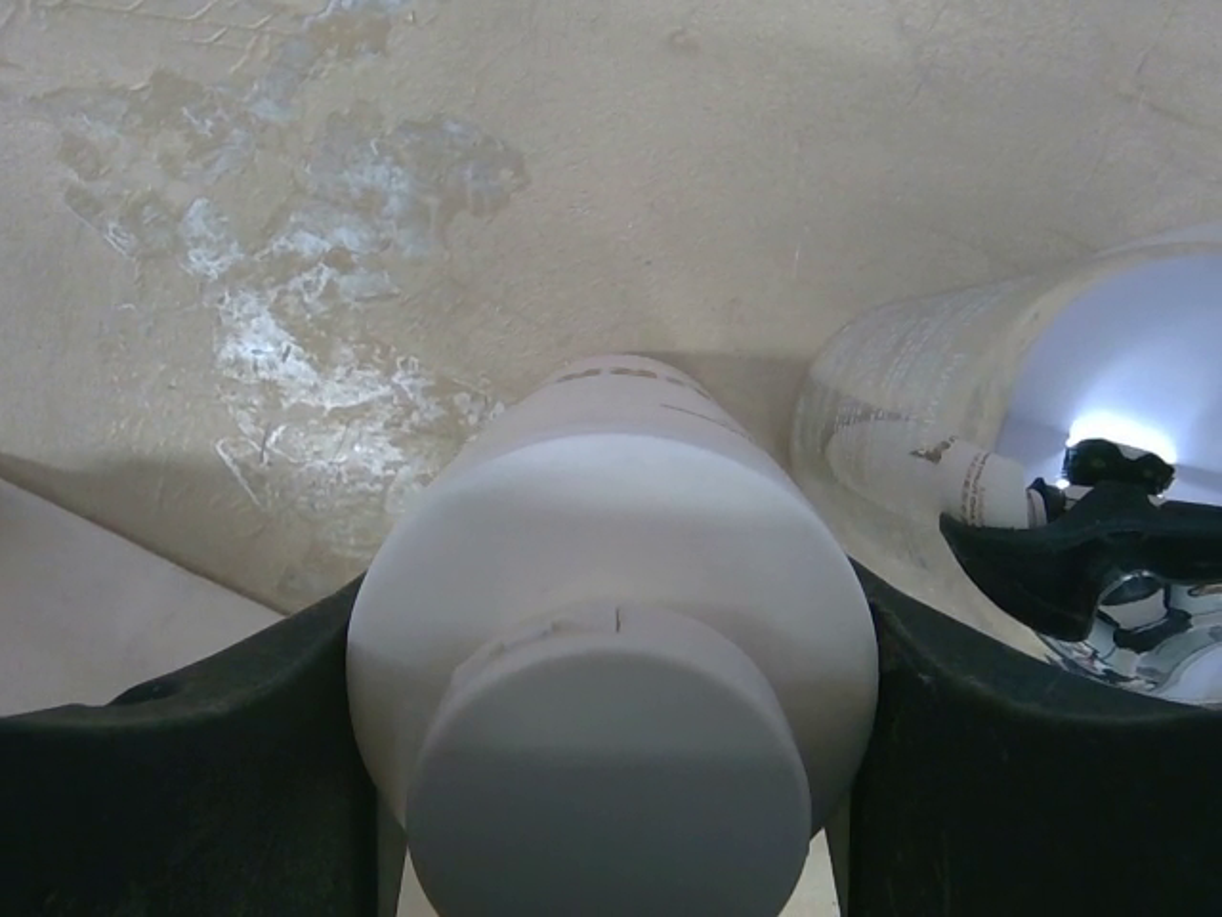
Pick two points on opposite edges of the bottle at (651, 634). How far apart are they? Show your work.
Real span ≈ 6.5 cm
Endpoints: (350, 633), (873, 636)
Span in the image = sqrt((873 - 350)^2 + (636 - 633)^2) = 523 px
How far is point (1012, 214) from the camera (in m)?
0.219
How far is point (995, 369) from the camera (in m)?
0.116
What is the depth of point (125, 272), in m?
0.207
